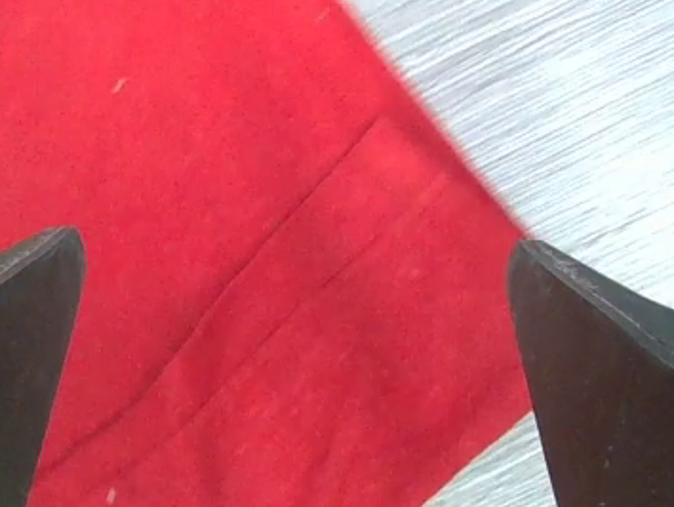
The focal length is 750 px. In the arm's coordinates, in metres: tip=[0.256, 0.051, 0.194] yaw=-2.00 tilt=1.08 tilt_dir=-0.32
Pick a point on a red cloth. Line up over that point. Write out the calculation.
Red cloth: pixel (107, 52)
Spot straight below the gripper: (378, 291)
Error right in the image ~ -0.130 m
Error up in the image ~ 0.114 m
Image right, in the arm's axes = (cos(yaw), sin(yaw)) = (cos(-2.00), sin(-2.00)) = (-0.416, -0.909)
Image up, in the arm's axes = (-sin(yaw), cos(yaw)) = (0.909, -0.416)
Move = error right * image right + error up * image up = -0.130 * (-0.416, -0.909) + 0.114 * (0.909, -0.416) = (0.158, 0.071) m
Goal = tip + move = (0.256, 0.051) + (0.158, 0.071) = (0.414, 0.122) m
Distance to move = sqrt(0.158**2 + 0.071**2) = 0.173 m
Already lined up (within 0.02 m)? 0.173 >= 0.02, so no
